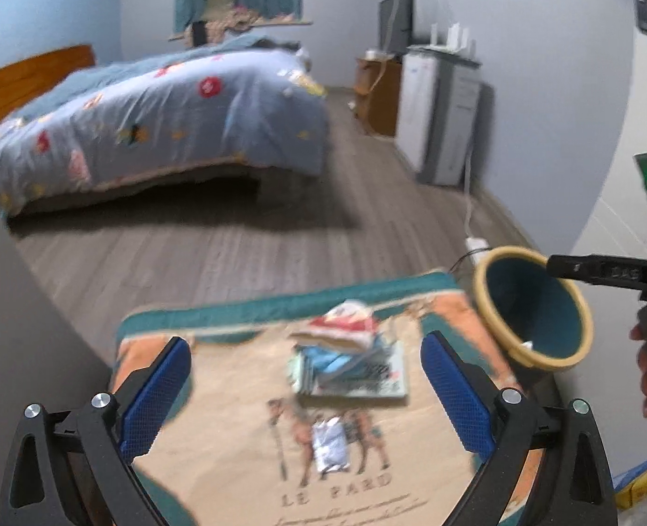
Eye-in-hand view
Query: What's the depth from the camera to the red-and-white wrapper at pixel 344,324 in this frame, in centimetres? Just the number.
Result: 31.7
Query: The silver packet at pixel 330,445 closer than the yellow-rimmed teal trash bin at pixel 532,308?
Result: Yes.
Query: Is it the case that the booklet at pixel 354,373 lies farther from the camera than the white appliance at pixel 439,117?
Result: No.
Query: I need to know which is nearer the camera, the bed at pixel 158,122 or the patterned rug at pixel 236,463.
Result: patterned rug
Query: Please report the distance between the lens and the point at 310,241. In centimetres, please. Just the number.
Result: 87.5
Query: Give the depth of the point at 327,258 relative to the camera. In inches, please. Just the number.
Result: 32.3
